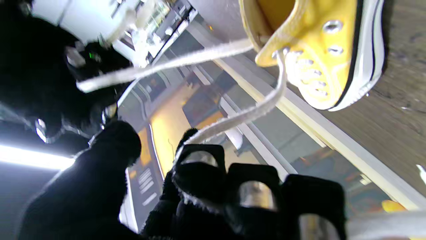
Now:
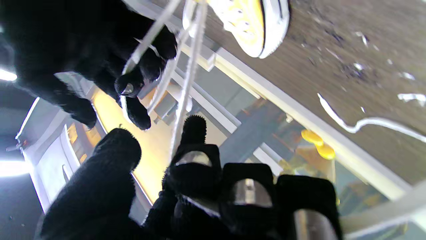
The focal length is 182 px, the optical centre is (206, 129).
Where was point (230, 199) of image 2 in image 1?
on the gripper
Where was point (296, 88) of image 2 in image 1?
[381, 148]
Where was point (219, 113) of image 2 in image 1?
[272, 156]
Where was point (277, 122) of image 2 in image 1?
[346, 181]
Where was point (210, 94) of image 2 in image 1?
[264, 133]
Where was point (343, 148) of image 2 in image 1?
out of view
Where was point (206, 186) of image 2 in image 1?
on the gripper
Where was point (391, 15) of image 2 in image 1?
out of view
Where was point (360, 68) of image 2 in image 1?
out of view
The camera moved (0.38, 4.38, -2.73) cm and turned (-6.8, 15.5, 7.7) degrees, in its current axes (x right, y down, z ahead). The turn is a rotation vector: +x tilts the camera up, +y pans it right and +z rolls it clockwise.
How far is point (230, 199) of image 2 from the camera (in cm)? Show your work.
Same point in image 1: it moves with the camera, so can't triangulate
Depth by eye ~ 6.2 cm
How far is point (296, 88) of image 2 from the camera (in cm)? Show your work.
Same point in image 1: (381, 148)
Lens distortion: small
Corrected for the turn = (381, 148) rotated by (6.8, -15.5, -7.7) degrees = (304, 108)
Disparity in y = 108 - 88 = 20 px
Pixels from centre = 108 - 129 = -21 px
Depth = (focal length * move down - pixels from centre * move ahead) / disparity = (182 * 4.38 - (-21) * (-2.73)) / 20 = (797.16 - 57.33) / 20 = 739.83 / 20 = 37.0 cm
